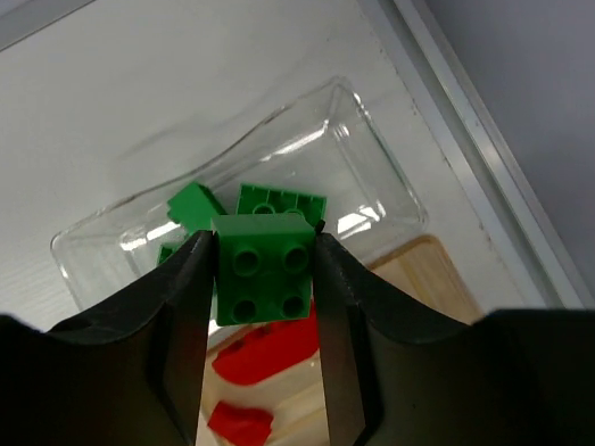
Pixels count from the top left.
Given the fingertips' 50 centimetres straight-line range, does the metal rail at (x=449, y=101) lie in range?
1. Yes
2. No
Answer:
1
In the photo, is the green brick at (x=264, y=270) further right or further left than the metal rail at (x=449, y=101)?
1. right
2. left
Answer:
2
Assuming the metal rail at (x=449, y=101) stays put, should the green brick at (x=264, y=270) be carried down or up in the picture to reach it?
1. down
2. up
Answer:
2
